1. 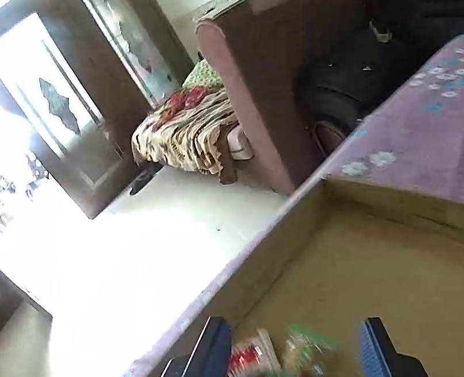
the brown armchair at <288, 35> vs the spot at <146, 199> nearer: the brown armchair at <288, 35>
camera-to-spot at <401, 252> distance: 26 cm
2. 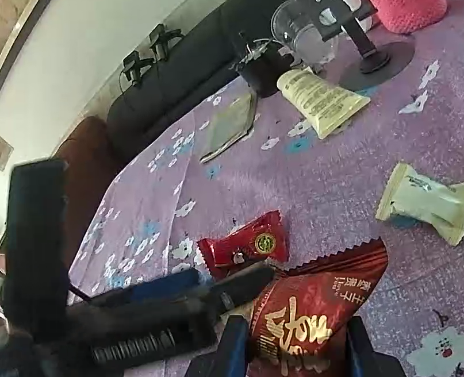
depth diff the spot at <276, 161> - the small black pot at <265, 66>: -11 cm
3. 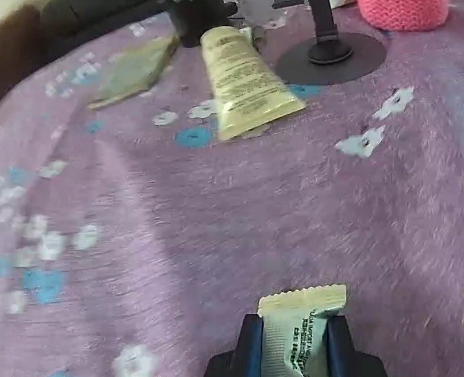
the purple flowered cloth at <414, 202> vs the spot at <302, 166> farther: the spot at <302, 166>
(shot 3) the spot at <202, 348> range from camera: 14 cm
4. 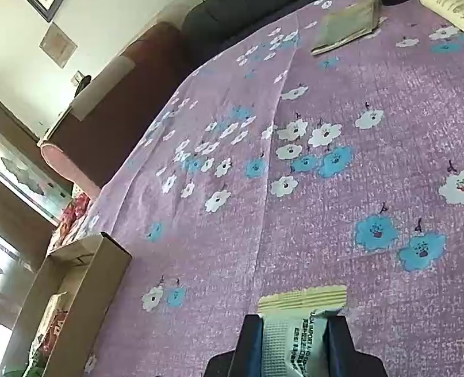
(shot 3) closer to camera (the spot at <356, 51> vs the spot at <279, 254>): the spot at <279, 254>
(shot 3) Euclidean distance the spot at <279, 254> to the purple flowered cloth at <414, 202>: 6 cm
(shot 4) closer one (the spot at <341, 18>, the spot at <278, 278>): the spot at <278, 278>
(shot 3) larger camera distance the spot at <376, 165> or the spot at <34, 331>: the spot at <34, 331>
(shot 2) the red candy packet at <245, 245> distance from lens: 24 cm
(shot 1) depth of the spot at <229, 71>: 128 cm
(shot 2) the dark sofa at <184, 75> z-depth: 146 cm
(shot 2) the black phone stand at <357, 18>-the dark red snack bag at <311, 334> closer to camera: the dark red snack bag
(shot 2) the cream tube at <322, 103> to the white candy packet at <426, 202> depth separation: 14 cm
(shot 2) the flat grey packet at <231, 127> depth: 45 cm
